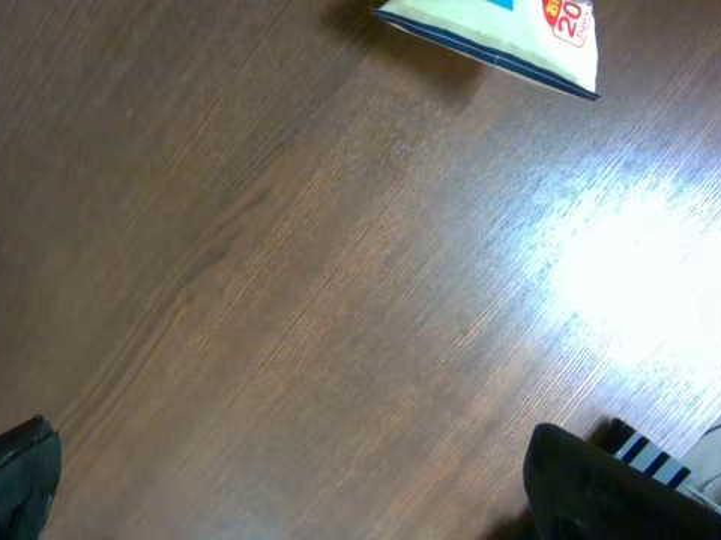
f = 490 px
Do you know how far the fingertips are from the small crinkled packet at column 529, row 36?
11.0 in
